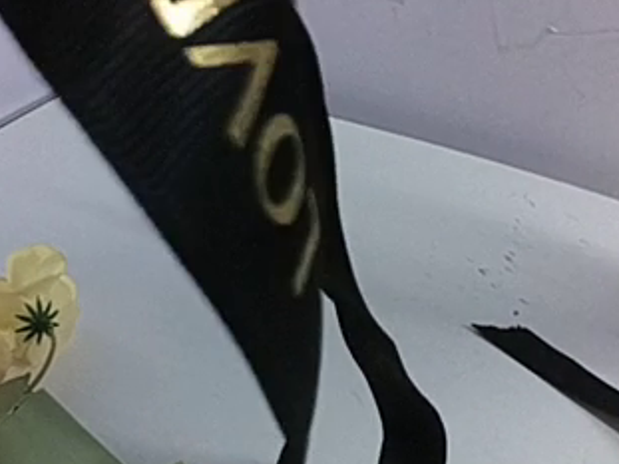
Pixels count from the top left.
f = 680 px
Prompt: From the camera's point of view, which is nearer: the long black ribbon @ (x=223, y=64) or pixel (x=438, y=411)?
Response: the long black ribbon @ (x=223, y=64)

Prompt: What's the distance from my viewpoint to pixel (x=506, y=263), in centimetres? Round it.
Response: 41 cm

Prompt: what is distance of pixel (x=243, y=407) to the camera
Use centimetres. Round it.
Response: 30 cm

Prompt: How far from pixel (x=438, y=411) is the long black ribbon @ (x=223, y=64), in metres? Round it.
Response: 0.28 m

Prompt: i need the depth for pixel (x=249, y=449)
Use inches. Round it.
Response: 11 in

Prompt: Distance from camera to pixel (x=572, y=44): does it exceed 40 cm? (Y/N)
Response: Y

